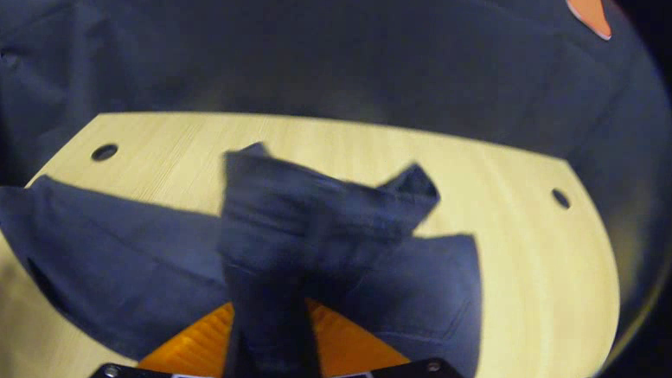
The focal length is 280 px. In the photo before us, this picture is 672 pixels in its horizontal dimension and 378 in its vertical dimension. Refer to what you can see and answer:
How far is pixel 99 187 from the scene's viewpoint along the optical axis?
0.989 ft

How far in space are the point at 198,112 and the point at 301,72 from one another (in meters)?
0.228

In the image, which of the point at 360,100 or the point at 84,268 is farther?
the point at 360,100

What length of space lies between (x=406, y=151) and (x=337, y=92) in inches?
6.63

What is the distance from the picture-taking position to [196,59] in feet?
1.303

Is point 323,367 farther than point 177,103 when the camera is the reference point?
No

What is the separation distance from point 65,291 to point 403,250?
1.141 feet

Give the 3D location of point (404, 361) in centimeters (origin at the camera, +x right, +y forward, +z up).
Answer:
(3.0, 8.1, -6.9)

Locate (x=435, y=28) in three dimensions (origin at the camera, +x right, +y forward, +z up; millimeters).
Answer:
(173, 345, 272)

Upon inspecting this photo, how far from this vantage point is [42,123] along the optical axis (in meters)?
0.411

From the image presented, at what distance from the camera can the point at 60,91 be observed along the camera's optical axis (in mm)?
396

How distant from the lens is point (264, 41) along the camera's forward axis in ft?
1.243

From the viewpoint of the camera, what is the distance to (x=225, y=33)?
0.362 m

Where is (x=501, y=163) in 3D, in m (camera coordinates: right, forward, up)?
(0.304, 0.438, 0.050)

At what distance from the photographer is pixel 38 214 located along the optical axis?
0.221m

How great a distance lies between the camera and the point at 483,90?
1.384 ft

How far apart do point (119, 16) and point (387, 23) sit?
0.485m

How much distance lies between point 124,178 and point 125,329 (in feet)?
0.865

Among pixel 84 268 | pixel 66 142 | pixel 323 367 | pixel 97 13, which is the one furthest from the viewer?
pixel 66 142

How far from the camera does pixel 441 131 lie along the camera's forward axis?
48.9 centimetres

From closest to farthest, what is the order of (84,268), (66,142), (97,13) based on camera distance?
(84,268), (97,13), (66,142)

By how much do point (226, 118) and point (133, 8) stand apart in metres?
0.318

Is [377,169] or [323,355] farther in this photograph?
[377,169]
